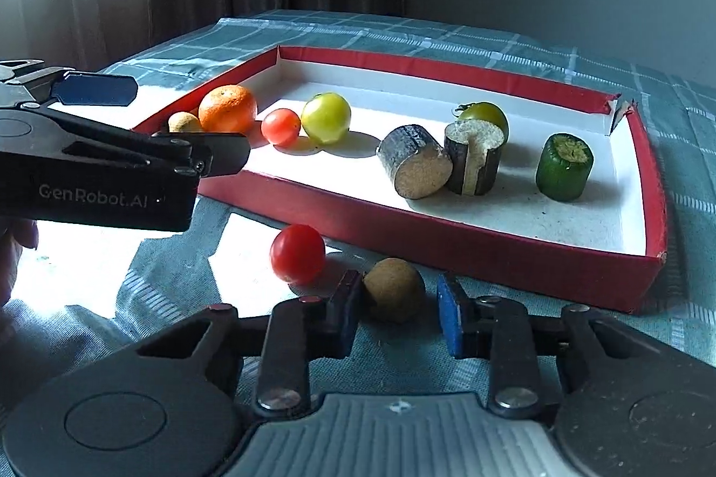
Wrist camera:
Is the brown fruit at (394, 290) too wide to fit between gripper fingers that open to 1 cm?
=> Yes
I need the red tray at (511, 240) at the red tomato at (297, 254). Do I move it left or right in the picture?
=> Left
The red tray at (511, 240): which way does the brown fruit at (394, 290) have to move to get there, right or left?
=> Right
